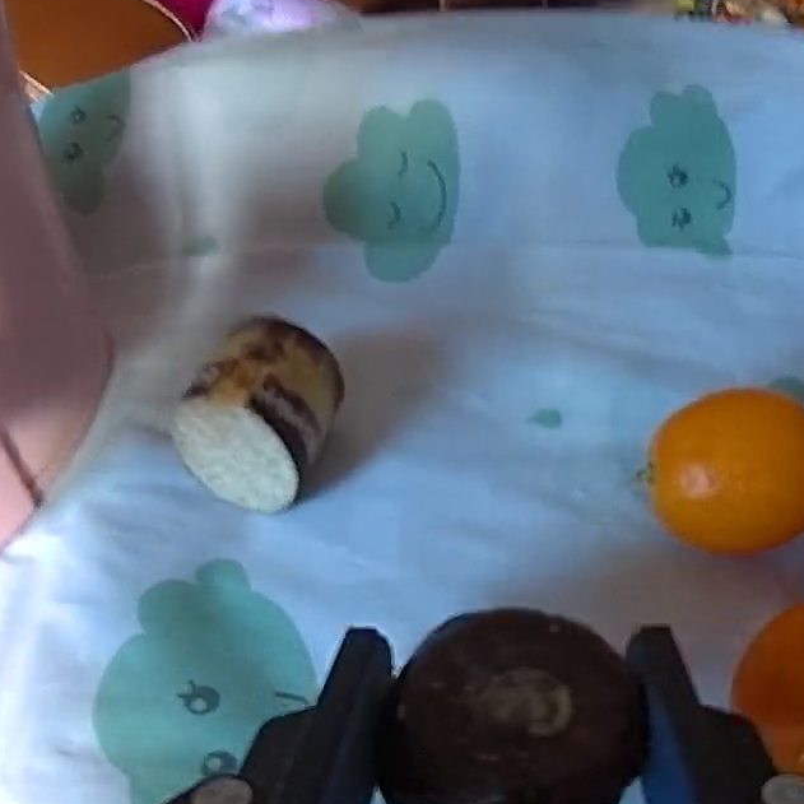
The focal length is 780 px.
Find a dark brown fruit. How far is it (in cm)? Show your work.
Position in the image: (517, 725)
Opposite edges: (390, 711), (642, 761)
Size in the image = sqrt((642 - 390)^2 + (761 - 711)^2) = 257 px
True size ≈ 3.5 cm
Depth = focal length * true size / size in the image = 780 * 3.5 / 257 = 10.6 cm
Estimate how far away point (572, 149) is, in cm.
24.5
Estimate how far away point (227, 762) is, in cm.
12.7
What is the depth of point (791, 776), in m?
0.080
